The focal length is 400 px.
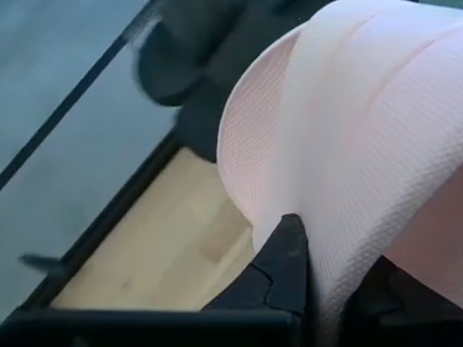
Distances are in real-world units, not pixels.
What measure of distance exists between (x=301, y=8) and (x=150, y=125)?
1.293 m

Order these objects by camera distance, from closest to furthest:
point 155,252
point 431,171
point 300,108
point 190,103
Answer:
point 431,171 < point 300,108 < point 190,103 < point 155,252

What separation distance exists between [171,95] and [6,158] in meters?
1.689

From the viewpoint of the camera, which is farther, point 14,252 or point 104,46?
point 104,46

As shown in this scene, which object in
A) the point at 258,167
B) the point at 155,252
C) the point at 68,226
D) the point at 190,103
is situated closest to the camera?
the point at 258,167

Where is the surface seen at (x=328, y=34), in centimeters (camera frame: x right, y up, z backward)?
(3.0, 4.3, -11.9)

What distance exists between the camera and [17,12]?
2131 millimetres

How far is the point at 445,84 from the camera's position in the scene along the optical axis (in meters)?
0.071

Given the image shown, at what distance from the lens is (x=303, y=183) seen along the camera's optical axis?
10.7cm

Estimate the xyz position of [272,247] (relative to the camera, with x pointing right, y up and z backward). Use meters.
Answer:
(0.009, -0.016, -0.085)

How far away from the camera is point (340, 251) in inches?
2.96

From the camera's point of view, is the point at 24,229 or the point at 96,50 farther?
the point at 96,50

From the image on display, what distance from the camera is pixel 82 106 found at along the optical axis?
172.5 centimetres

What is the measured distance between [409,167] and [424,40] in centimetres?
3.5

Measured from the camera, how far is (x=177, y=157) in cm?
53.7

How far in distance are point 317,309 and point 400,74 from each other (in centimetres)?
5.1

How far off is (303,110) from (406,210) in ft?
0.196

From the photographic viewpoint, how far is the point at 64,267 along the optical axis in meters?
0.533

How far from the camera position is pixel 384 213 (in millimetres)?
68

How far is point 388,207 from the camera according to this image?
0.067 m

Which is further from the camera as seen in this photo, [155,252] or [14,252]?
[14,252]

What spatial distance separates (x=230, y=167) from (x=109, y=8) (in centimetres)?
203.3

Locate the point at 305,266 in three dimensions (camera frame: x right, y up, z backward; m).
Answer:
(0.015, -0.018, -0.077)
